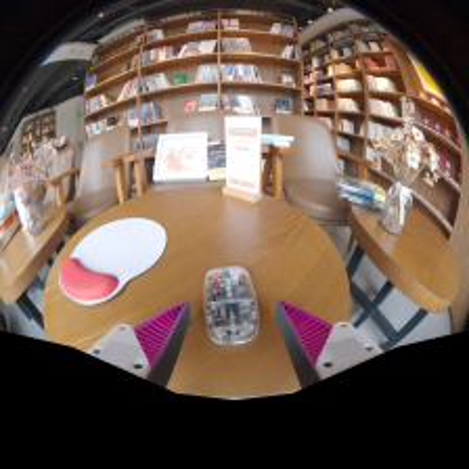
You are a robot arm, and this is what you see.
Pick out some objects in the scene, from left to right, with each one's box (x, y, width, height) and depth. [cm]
- brown leather chair: [46, 126, 86, 106]; 89.7 cm
- white mouse pad: [59, 218, 109, 88]; 29.0 cm
- framed picture: [153, 132, 54, 50]; 93.0 cm
- book: [182, 100, 15, 13]; 168.3 cm
- book: [207, 142, 19, 38]; 93.6 cm
- white sign stand: [222, 115, 40, 88]; 40.3 cm
- brown leather chair: [272, 113, 78, 113]; 105.0 cm
- book: [274, 98, 17, 15]; 163.6 cm
- book: [335, 174, 50, 29]; 51.5 cm

